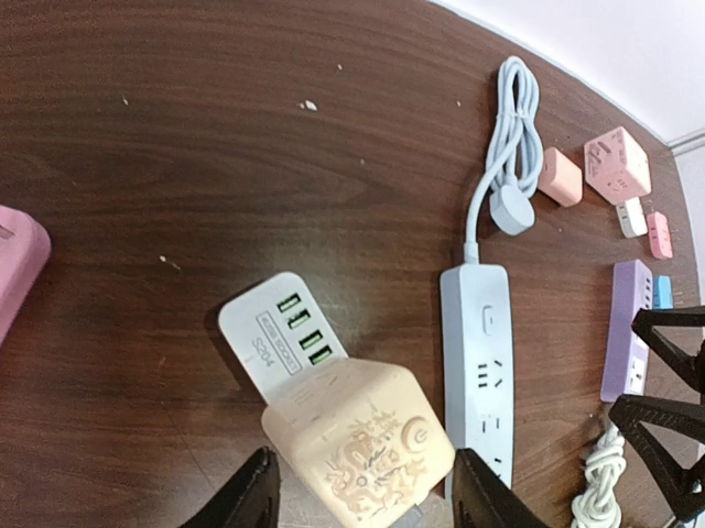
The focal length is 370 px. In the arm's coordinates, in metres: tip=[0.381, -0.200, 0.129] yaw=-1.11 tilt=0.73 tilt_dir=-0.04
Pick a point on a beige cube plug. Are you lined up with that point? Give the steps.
Beige cube plug: pixel (356, 428)
Going straight down, the gripper lands at: (334, 444)
Gap right in the picture ~ 0.008 m
Gap up in the picture ~ 0.006 m
Picture right, in the arm's axes = (cos(yaw), sin(yaw)) = (cos(-1.11), sin(-1.11)) = (0.445, -0.896)
Picture up, in the arm's axes = (-sin(yaw), cos(yaw)) = (0.896, 0.445)
Move = gap right * picture right + gap up * picture up = 0.008 * (0.445, -0.896) + 0.006 * (0.896, 0.445) = (0.009, -0.004) m
Target = tip + move = (0.381, -0.200) + (0.009, -0.004) = (0.390, -0.204) m
Distance to move = sqrt(0.009**2 + (-0.004)**2) = 0.010 m
Lined up (within 0.02 m)? 0.010 < 0.02, so yes
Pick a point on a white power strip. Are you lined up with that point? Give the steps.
White power strip: pixel (278, 330)
Going straight down, the gripper lands at: (334, 444)
Gap right in the picture ~ -0.009 m
Gap up in the picture ~ 0.042 m
Picture right, in the arm's axes = (cos(yaw), sin(yaw)) = (cos(-1.11), sin(-1.11)) = (0.445, -0.896)
Picture up, in the arm's axes = (-sin(yaw), cos(yaw)) = (0.896, 0.445)
Move = gap right * picture right + gap up * picture up = -0.009 * (0.445, -0.896) + 0.042 * (0.896, 0.445) = (0.034, 0.027) m
Target = tip + move = (0.381, -0.200) + (0.034, 0.027) = (0.415, -0.173) m
Distance to move = sqrt(0.034**2 + 0.027**2) = 0.043 m
Lined up (within 0.02 m)? 0.043 >= 0.02, so no
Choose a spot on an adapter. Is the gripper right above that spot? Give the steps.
Adapter: pixel (476, 312)
Going straight down, the gripper lands at: (334, 444)
Gap right in the picture ~ 0.117 m
Gap up in the picture ~ 0.057 m
Picture right, in the arm's axes = (cos(yaw), sin(yaw)) = (cos(-1.11), sin(-1.11)) = (0.445, -0.896)
Picture up, in the arm's axes = (-sin(yaw), cos(yaw)) = (0.896, 0.445)
Move = gap right * picture right + gap up * picture up = 0.117 * (0.445, -0.896) + 0.057 * (0.896, 0.445) = (0.103, -0.079) m
Target = tip + move = (0.381, -0.200) + (0.103, -0.079) = (0.484, -0.279) m
Distance to move = sqrt(0.103**2 + (-0.079)**2) = 0.130 m
Lined up (within 0.02 m)? 0.130 >= 0.02, so no
